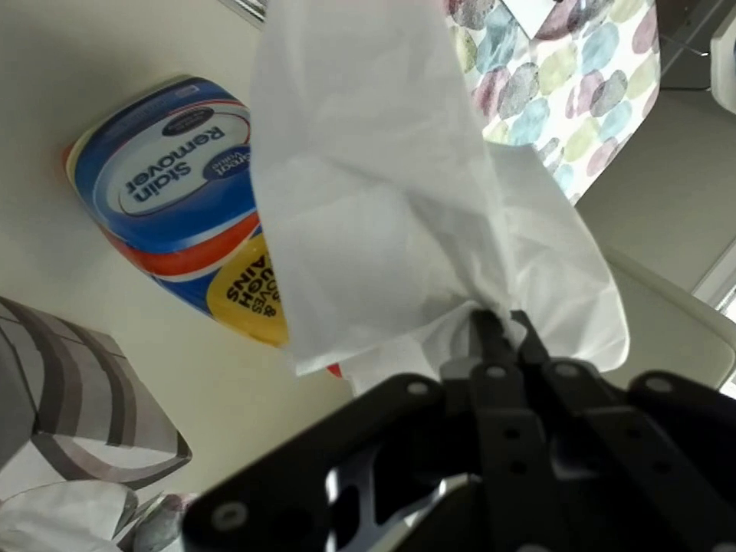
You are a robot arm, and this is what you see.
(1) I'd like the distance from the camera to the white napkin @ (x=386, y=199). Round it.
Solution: 17 cm
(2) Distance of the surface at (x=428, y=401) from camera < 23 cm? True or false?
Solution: true
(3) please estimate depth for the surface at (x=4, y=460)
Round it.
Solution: 28 cm
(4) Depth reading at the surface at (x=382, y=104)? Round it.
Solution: 16 cm
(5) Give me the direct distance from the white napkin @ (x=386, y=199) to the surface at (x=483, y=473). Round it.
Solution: 10 cm
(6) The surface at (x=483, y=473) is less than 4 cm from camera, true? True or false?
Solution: false
